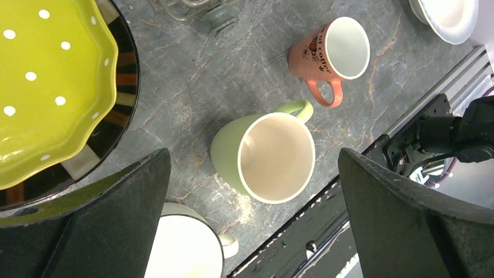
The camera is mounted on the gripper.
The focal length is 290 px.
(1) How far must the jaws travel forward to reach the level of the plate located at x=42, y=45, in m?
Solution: ~0.119 metres
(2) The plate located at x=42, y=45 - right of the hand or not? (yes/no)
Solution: no
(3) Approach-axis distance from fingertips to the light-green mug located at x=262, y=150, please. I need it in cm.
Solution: ~10.5 centimetres
